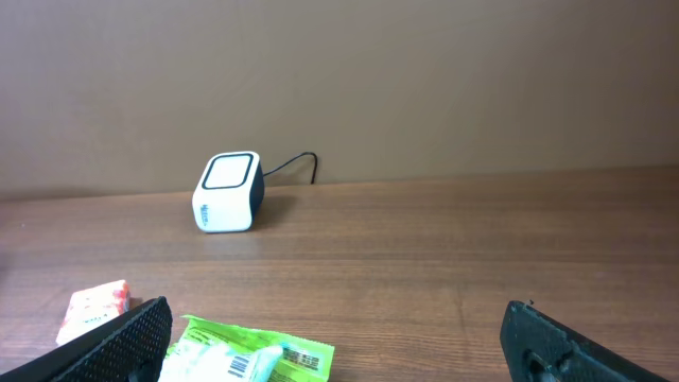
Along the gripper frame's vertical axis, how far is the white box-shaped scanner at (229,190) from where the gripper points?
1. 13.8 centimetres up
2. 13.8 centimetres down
2
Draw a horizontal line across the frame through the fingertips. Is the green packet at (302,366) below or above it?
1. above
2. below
2
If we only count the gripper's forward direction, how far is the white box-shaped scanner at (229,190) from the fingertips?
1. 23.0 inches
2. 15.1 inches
2
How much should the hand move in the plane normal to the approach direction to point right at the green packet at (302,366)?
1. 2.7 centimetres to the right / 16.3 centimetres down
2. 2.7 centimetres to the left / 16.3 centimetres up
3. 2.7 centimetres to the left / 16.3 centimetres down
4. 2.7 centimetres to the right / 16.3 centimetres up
3
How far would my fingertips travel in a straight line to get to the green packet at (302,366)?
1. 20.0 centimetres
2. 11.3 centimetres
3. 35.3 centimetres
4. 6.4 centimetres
1
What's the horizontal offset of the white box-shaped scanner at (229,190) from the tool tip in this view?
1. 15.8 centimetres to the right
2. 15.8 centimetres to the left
2
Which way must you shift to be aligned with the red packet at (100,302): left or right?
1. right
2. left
2
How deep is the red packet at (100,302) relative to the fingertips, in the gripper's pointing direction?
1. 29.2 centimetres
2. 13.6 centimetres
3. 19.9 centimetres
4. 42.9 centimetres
3
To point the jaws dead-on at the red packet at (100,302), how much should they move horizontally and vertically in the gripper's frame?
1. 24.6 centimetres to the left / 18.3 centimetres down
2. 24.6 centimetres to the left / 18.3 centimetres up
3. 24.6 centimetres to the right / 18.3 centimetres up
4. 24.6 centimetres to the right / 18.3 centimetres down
1
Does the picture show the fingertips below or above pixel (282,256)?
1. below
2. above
1
